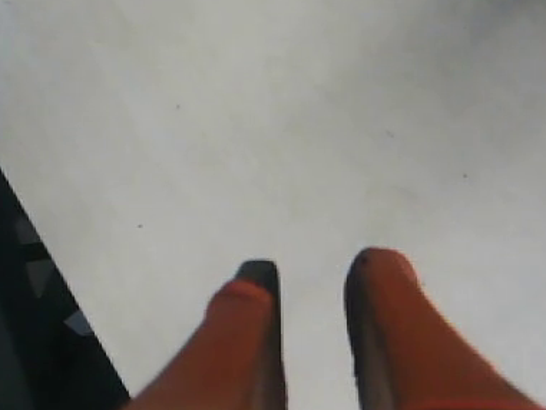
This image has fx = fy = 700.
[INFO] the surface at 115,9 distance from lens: 11.6 inches
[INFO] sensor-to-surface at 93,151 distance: 12.2 inches
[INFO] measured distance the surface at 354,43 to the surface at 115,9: 4.4 inches
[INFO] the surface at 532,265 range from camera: 8.7 inches
